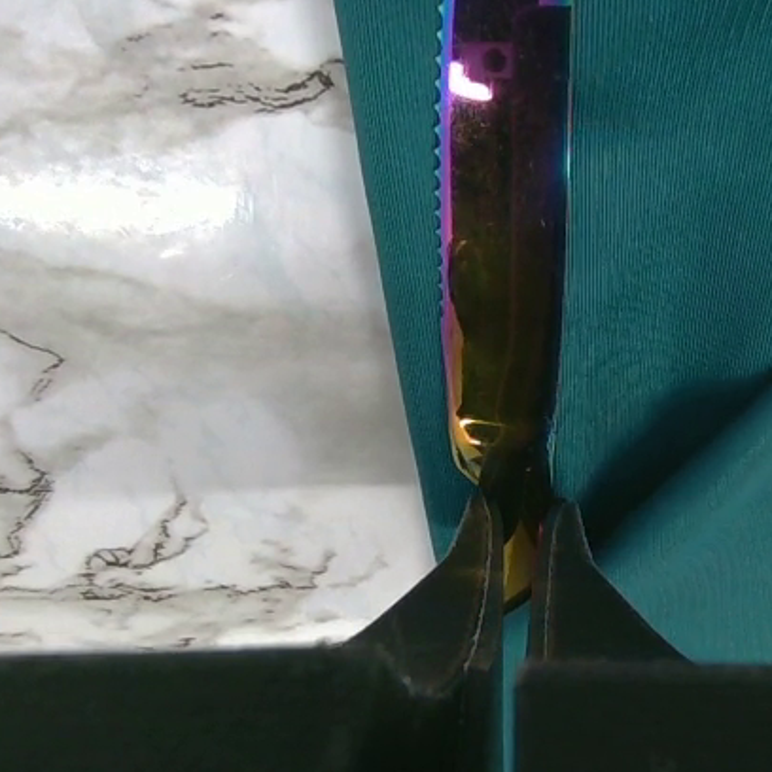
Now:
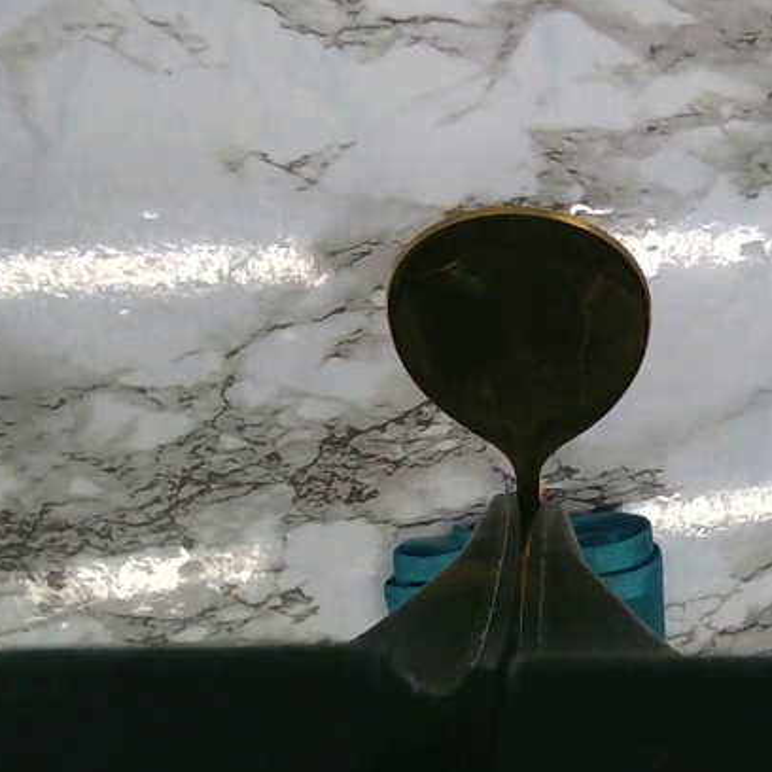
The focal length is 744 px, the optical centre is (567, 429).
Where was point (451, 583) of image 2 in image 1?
on the gripper
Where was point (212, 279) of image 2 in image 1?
out of view
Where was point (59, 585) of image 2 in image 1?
out of view
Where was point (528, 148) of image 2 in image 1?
out of view
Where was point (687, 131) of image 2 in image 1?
out of view
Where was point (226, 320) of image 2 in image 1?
out of view
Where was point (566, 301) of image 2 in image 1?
moved
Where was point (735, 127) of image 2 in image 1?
out of view
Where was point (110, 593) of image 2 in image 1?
out of view
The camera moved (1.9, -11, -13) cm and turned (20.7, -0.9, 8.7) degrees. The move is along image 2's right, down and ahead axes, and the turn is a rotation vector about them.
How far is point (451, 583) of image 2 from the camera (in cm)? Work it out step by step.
In image 1: it moves with the camera, so can't triangulate
Depth ~ 9.8 cm
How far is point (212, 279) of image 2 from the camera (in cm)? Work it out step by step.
In image 1: out of view, so can't triangulate
Depth ~ 20.4 cm
